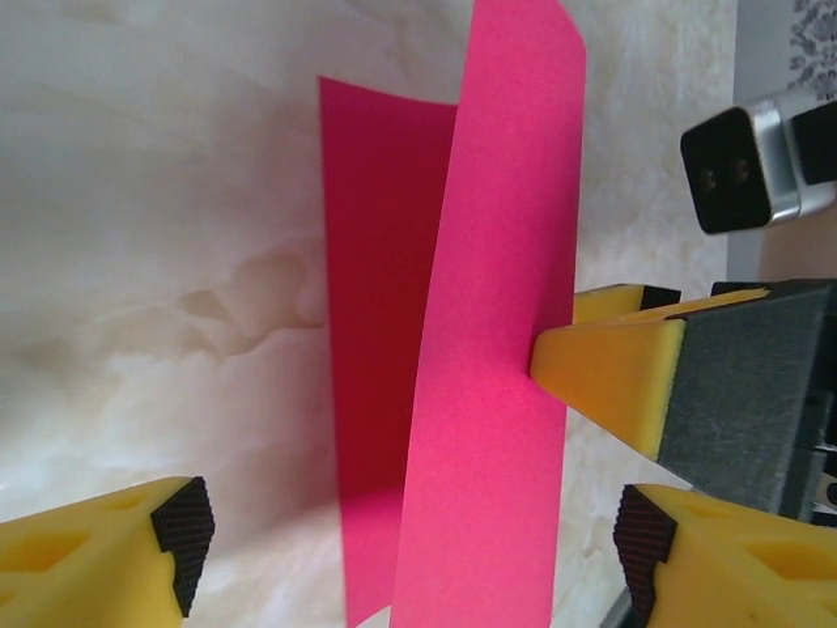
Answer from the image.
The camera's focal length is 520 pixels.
In the eye-in-hand camera, the up/down gap between the gripper's aim and the pink paper at <478, 542> is 0.046 metres down.
Relative to my fingers, the pink paper at <478, 542> is on my right.
Moving straight along its axis, the tool tip reaches the level of the pink paper at <478, 542> after 0.032 metres.
